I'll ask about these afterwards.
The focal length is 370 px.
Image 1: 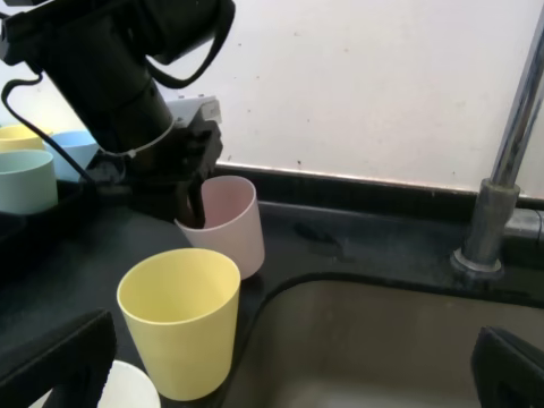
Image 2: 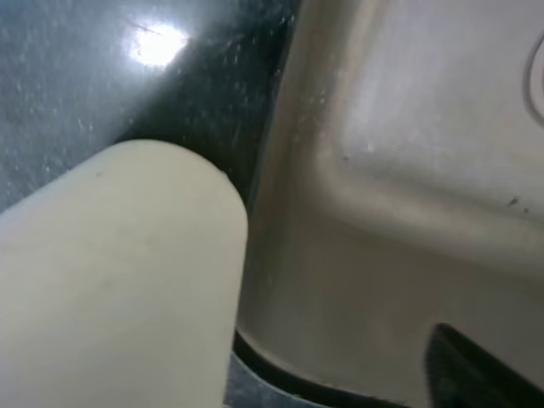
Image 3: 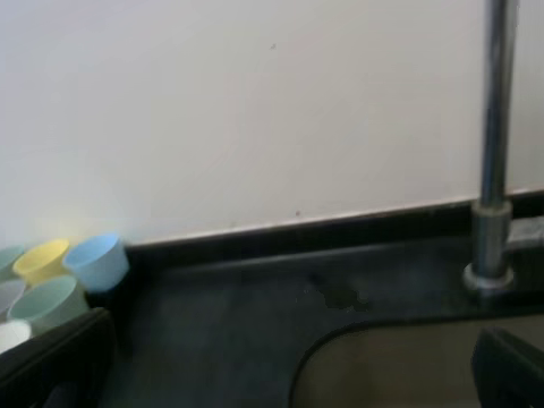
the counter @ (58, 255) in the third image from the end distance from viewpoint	41.1 centimetres
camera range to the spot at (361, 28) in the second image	26.5 centimetres
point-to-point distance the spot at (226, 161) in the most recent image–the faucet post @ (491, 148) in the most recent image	31.1 centimetres
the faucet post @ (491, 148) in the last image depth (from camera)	33.4 centimetres
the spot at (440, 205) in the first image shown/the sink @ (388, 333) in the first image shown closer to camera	the sink @ (388, 333) in the first image shown
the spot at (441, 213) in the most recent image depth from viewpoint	46.8 centimetres
